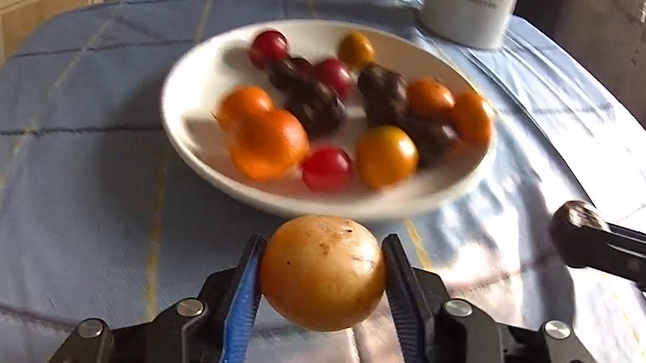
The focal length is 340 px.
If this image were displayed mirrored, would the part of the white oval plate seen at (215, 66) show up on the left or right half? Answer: right
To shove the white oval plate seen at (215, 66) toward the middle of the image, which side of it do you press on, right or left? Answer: left
